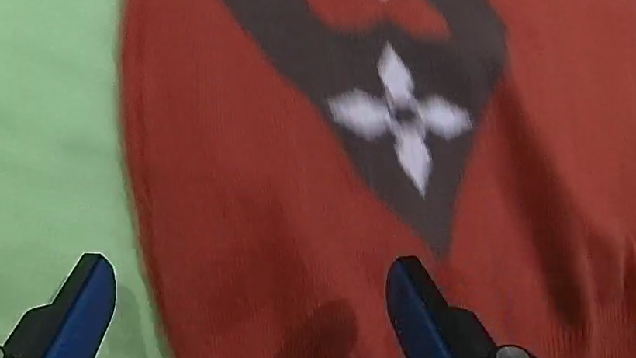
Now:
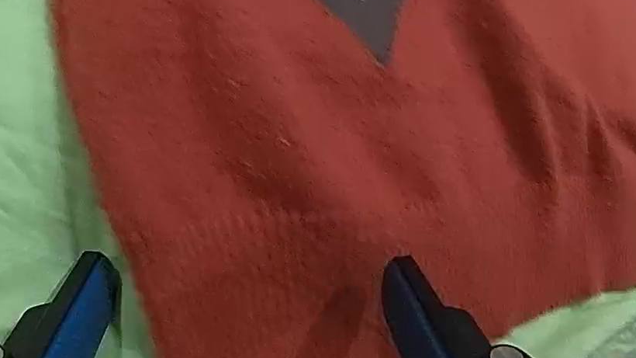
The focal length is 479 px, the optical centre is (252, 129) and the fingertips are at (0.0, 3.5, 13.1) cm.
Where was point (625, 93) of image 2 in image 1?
out of view
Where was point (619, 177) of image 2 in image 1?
out of view
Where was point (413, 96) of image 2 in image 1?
[468, 285]
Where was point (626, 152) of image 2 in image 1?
out of view
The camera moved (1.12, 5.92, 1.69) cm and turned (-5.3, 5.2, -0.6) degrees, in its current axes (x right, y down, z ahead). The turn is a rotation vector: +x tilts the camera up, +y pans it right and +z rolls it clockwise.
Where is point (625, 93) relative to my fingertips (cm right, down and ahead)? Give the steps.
In image 1: out of view, so can't triangulate
Depth ≈ 23.4 cm
Right of the camera ≈ 23.6 cm
Down from the camera ≈ -2.2 cm
From the fingertips = (right, down, depth) - fingertips = (23.6, -2.2, 23.4) - (0.0, 3.5, 13.1) = (23.6, -5.7, 10.3) cm
If I closed now, would that point be between the fingertips? no
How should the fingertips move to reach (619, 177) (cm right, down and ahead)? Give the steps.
In image 1: out of view, so can't triangulate
Depth ≈ 19.9 cm
Right of the camera ≈ 19.6 cm
Down from the camera ≈ 2.6 cm
From the fingertips = (right, down, depth) - fingertips = (19.6, 2.6, 19.9) - (0.0, 3.5, 13.1) = (19.6, -0.9, 6.8) cm
If I closed now, would that point be between the fingertips? no
